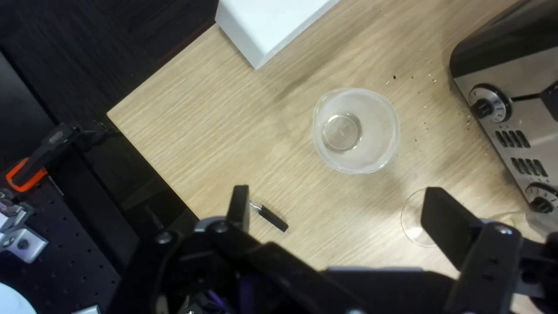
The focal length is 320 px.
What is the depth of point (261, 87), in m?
0.400
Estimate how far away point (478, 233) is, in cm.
11.9
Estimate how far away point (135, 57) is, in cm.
113.5
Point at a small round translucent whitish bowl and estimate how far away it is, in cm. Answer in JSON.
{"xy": [355, 127], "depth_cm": 39.6}
